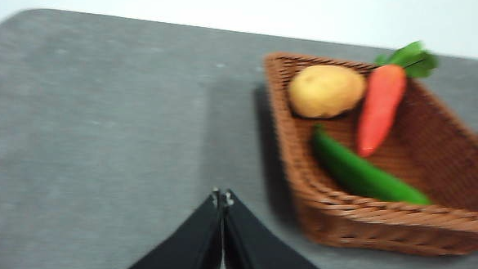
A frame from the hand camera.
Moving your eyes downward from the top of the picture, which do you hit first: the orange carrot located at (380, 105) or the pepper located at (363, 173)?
the orange carrot
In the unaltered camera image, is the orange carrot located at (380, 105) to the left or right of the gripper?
right
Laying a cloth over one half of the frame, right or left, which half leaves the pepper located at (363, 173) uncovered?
left
